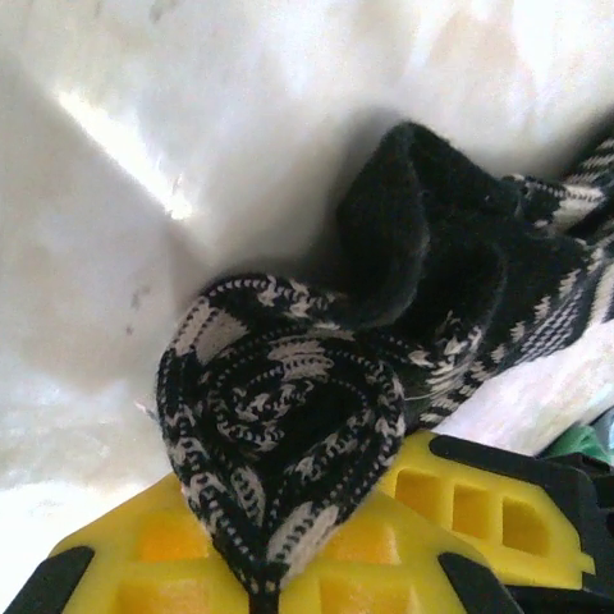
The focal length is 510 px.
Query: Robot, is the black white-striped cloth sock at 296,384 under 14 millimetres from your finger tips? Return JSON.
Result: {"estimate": false}
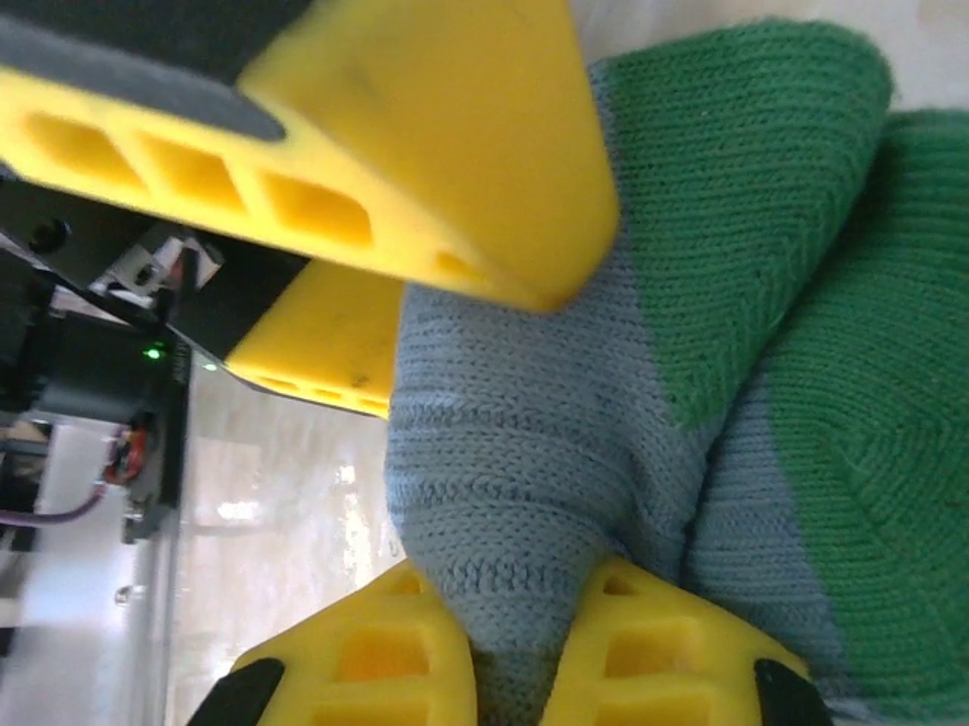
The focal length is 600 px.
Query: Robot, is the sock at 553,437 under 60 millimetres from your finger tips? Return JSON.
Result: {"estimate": true}
